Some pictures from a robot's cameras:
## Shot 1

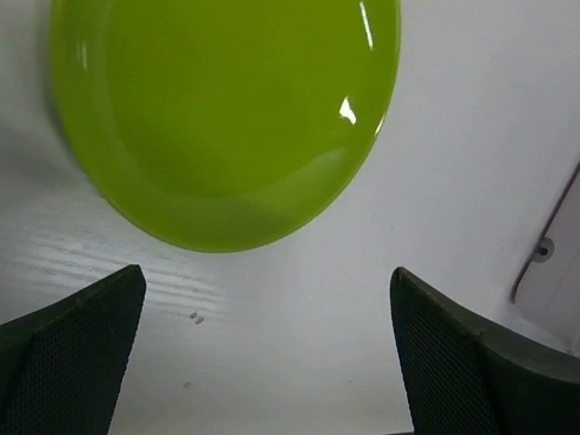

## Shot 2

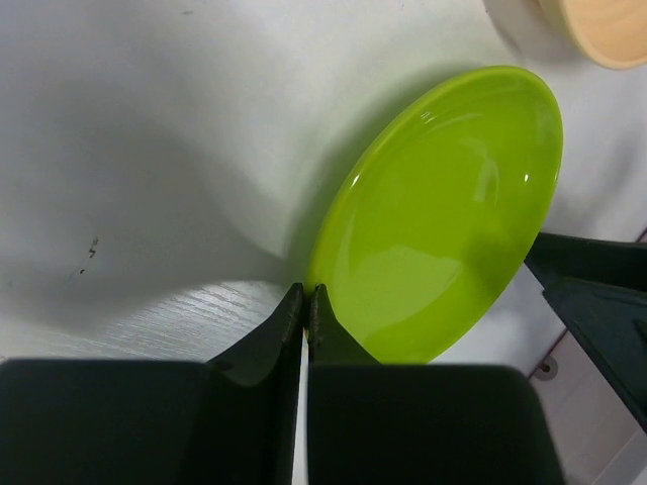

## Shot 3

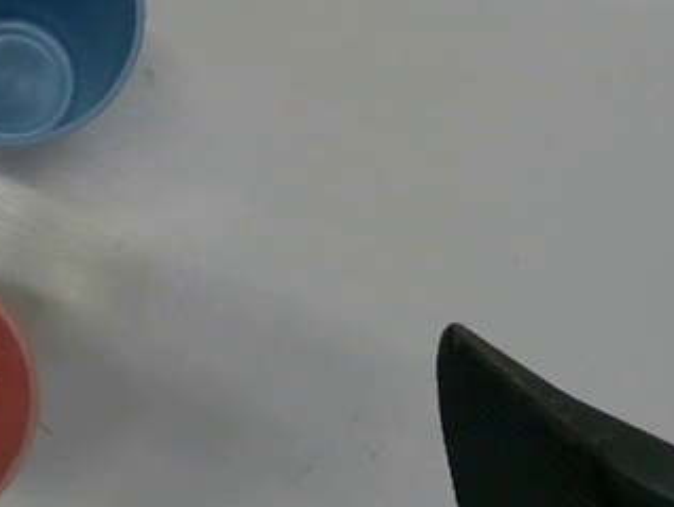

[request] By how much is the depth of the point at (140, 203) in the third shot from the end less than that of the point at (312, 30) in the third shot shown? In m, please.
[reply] 0.24 m.
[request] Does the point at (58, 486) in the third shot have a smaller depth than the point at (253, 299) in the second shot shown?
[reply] No.
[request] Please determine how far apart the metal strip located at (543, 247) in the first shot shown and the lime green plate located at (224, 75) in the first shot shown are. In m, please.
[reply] 0.40 m.
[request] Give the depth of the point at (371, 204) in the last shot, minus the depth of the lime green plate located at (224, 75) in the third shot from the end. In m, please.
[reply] 0.24 m.
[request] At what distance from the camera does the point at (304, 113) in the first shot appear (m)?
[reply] 0.21 m.
